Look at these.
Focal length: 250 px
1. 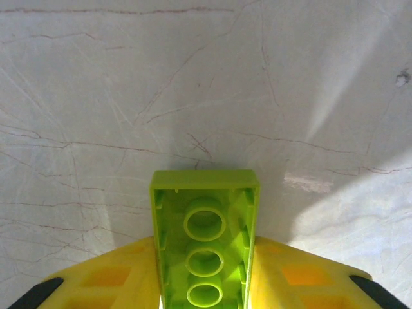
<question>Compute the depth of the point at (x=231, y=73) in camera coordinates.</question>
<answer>7.2 cm</answer>
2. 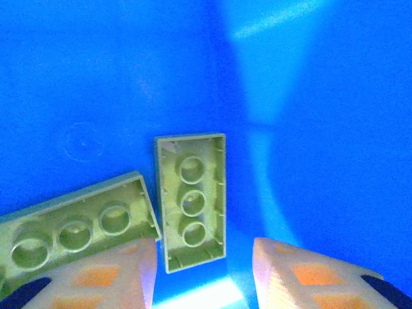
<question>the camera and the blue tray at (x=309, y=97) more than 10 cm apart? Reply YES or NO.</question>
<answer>NO</answer>
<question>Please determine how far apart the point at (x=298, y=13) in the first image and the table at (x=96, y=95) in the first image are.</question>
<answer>6.0 cm</answer>
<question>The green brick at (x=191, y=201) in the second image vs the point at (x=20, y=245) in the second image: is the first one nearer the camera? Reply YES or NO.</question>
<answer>NO</answer>
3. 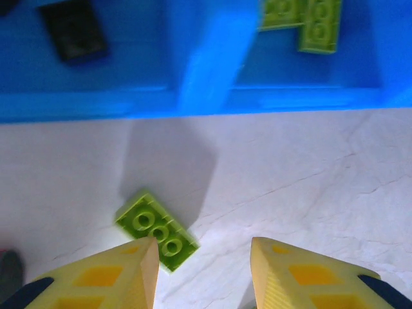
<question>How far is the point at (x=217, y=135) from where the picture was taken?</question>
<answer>21.4 cm</answer>
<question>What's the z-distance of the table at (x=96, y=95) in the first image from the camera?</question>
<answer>7.4 cm</answer>
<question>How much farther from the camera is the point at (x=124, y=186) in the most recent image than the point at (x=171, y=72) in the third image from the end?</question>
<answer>12.9 cm</answer>
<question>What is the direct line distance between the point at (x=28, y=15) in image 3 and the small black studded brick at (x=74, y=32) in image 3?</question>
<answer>4.0 cm</answer>
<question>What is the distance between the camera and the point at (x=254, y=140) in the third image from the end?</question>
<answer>8.1 cm</answer>
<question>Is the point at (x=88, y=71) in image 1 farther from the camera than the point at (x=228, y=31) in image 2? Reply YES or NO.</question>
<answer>NO</answer>
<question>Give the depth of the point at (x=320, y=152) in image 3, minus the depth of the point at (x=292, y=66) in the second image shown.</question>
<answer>16.7 cm</answer>
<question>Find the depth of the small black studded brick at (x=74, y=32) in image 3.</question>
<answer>15.4 cm</answer>
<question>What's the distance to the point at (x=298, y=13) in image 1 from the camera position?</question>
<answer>6.6 cm</answer>
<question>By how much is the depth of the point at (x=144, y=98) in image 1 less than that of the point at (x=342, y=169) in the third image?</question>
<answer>18.2 cm</answer>
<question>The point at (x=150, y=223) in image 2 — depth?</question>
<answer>11.0 cm</answer>
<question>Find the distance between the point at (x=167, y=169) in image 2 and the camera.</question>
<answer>11.3 cm</answer>
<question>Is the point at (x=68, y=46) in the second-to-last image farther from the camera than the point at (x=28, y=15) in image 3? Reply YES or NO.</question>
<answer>NO</answer>
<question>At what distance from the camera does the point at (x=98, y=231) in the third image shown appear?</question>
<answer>20.0 cm</answer>
